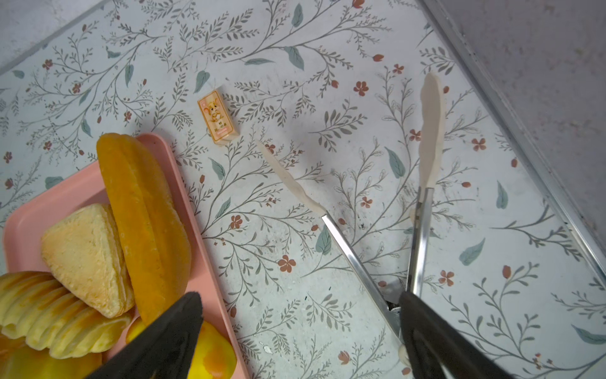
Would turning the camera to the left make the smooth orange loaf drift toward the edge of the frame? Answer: No.
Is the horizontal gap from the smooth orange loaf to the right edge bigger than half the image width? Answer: Yes.
